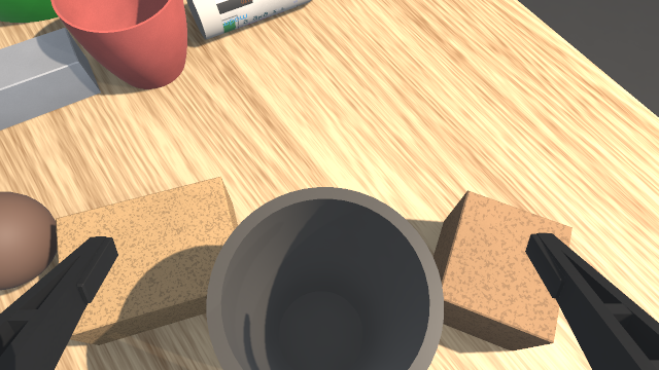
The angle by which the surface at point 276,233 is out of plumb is 1 deg.
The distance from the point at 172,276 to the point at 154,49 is 15.3 cm.
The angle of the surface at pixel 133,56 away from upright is 6 deg.
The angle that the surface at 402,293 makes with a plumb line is 2 deg.
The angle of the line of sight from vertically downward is 25 deg.
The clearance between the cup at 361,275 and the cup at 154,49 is 16.5 cm.
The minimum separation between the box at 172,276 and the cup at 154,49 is 9.8 cm.
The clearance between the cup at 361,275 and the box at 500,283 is 2.2 cm.
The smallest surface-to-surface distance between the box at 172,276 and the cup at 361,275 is 0.9 cm.
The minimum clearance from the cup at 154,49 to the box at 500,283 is 21.5 cm.
